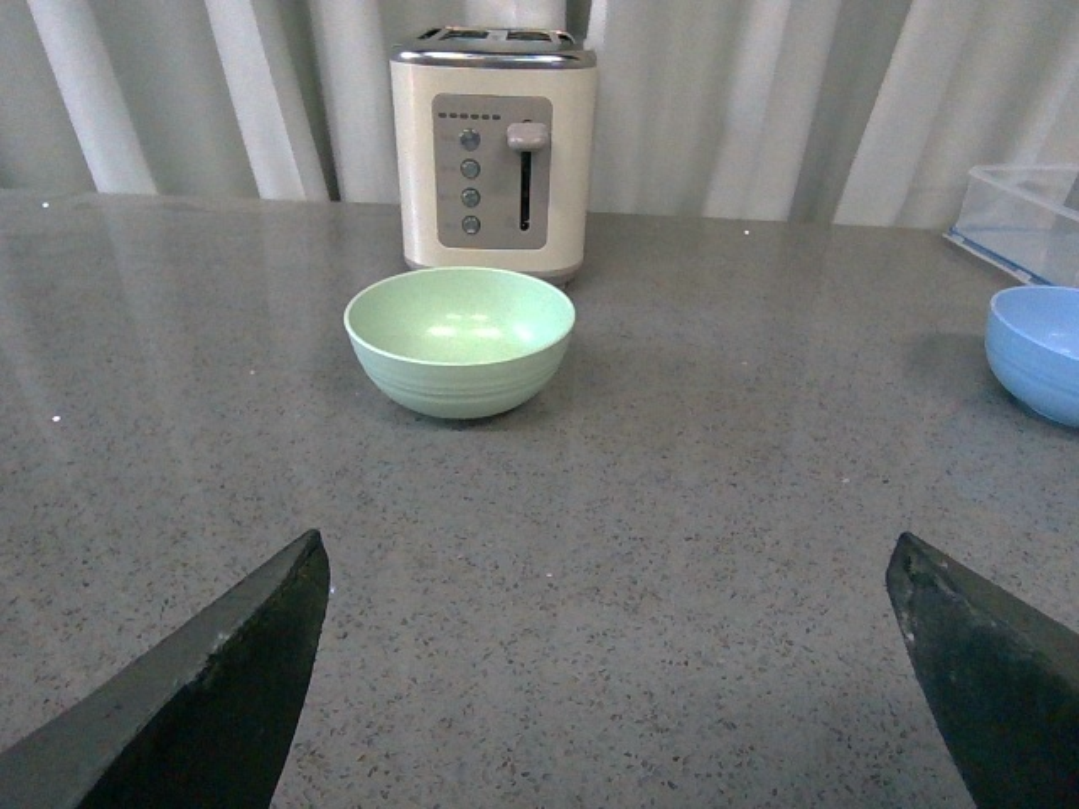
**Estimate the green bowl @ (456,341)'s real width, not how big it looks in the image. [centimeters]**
roughly 11.9cm

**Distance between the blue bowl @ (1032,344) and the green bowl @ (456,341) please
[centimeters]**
My estimate is 36.0cm.

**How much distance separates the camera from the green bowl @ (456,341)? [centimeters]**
45.9cm, roughly.

